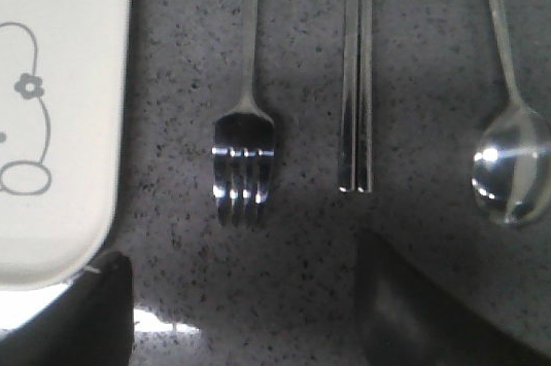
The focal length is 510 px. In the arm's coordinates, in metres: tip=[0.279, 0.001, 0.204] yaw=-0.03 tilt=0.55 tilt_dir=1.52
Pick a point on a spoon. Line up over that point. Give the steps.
Spoon: pixel (516, 169)
Going straight down, the gripper lands at: (246, 268)
Gap right in the picture ≈ 0.111 m
Gap up in the picture ≈ 0.037 m
Picture right, in the arm's axes = (cos(yaw), sin(yaw)) = (cos(-0.03), sin(-0.03)) = (1.000, -0.030)
Picture up, in the arm's axes = (-sin(yaw), cos(yaw)) = (0.030, 1.000)
Move = gap right · picture right + gap up · picture up = 0.111 · (1.000, -0.030) + 0.037 · (0.030, 1.000) = (0.112, 0.034) m
New position = tip + move = (0.279, 0.001) + (0.112, 0.034) = (0.391, 0.035) m
Length of the move = √(0.112² + 0.034²) = 0.117 m
Lined up before the move (within 0.02 m)? 0.117 ≥ 0.02, so no
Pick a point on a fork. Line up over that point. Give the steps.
Fork: pixel (244, 133)
Going straight down, the gripper lands at: (246, 268)
Gap right in the picture ≈ 0.000 m
Gap up in the picture ≈ 0.053 m
Picture right, in the arm's axes = (cos(yaw), sin(yaw)) = (cos(-0.03), sin(-0.03)) = (1.000, -0.030)
Picture up, in the arm's axes = (-sin(yaw), cos(yaw)) = (0.030, 1.000)
Move = gap right · picture right + gap up · picture up = 0.000 · (1.000, -0.030) + 0.053 · (0.030, 1.000) = (0.002, 0.053) m
New position = tip + move = (0.279, 0.001) + (0.002, 0.053) = (0.281, 0.054) m
Length of the move = √(0.002² + 0.053²) = 0.053 m
Lined up before the move (within 0.02 m)? 0.053 ≥ 0.02, so no
